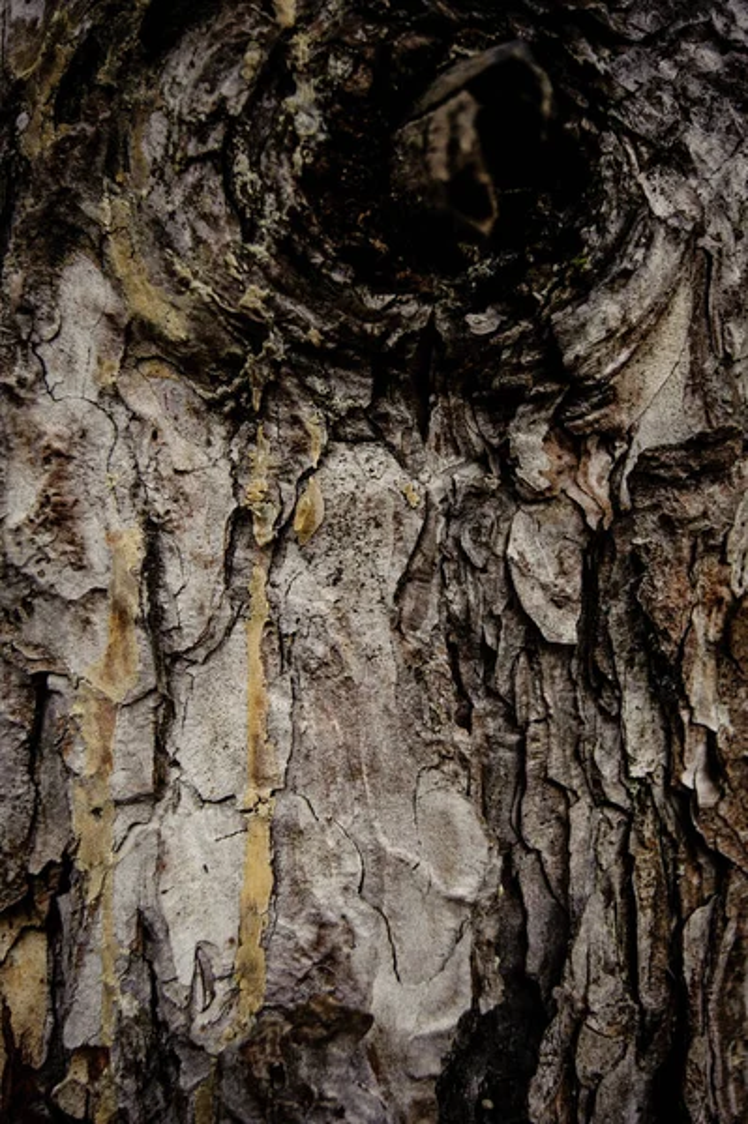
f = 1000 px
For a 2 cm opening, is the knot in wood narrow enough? nope
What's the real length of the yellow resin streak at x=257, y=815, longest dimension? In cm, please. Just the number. 13.7
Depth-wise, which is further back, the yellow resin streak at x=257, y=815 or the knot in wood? yellow resin streak
